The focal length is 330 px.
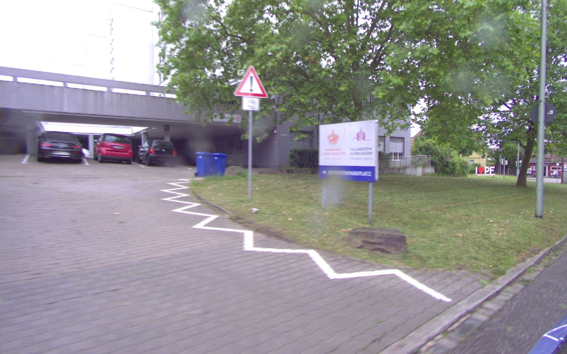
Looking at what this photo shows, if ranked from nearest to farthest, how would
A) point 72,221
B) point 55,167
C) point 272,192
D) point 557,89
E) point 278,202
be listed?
point 72,221
point 278,202
point 272,192
point 55,167
point 557,89

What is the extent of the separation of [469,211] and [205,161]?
1025 centimetres

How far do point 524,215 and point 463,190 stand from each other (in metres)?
6.61

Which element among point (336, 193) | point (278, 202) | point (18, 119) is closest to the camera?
point (278, 202)

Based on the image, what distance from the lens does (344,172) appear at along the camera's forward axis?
23.8 ft

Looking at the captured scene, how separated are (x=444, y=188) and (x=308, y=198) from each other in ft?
28.9

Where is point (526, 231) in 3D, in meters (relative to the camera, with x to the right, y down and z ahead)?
(4.97, 1.07, 6.75)

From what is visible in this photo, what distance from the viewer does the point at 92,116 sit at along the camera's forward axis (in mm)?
18673

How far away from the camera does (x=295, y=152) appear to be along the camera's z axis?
74.0ft

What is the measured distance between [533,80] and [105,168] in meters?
20.7

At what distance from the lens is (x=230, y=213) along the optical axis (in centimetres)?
731

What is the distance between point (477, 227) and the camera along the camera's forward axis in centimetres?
701

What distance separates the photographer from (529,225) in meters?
7.49

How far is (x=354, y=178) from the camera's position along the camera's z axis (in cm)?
708

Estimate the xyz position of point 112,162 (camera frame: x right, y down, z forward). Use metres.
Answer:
(-9.03, -0.73, 17.69)

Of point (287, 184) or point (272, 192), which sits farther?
point (287, 184)

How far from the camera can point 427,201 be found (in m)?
10.6

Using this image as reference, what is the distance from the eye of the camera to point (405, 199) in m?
10.8

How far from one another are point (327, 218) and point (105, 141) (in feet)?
48.9

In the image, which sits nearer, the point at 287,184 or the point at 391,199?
the point at 391,199

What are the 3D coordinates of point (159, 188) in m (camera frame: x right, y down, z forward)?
(-3.77, 0.33, 10.17)

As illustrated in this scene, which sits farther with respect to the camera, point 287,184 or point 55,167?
point 55,167

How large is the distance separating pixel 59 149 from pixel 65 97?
12.3ft
